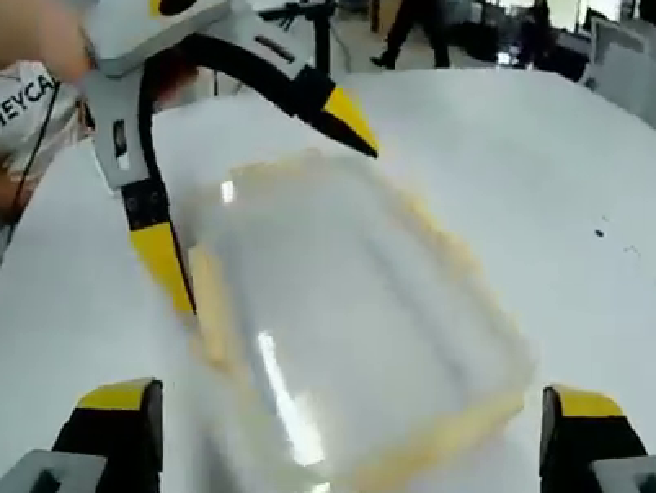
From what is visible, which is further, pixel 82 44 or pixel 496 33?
pixel 496 33

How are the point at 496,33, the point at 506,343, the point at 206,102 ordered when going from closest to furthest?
the point at 506,343
the point at 206,102
the point at 496,33

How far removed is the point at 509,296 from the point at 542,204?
5.24 inches

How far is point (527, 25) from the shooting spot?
3037mm

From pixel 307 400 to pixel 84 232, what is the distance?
0.273 metres

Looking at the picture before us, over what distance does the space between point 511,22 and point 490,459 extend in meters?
4.718

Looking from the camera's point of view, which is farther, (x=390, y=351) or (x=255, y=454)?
(x=390, y=351)

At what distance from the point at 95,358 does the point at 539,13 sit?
483.2cm

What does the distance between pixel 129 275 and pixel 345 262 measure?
0.168 meters

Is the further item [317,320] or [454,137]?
[454,137]

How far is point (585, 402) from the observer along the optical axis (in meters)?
0.076

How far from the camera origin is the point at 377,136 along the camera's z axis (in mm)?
387

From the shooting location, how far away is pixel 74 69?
0.126 meters

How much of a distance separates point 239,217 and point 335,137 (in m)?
0.123

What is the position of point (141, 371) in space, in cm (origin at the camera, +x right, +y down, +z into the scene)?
(-11.5, 7.7, 18.1)

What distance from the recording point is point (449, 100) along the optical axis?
48.5 centimetres

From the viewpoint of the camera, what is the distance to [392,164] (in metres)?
0.340

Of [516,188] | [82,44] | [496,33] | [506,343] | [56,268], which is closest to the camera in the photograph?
[82,44]

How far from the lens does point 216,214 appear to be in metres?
0.287

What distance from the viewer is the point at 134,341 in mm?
196

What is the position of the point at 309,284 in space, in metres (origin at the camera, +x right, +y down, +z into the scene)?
(-0.012, 0.025, 0.228)

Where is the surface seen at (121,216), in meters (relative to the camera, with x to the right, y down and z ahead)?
(-0.202, -0.028, 0.295)

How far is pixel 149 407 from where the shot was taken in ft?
0.286
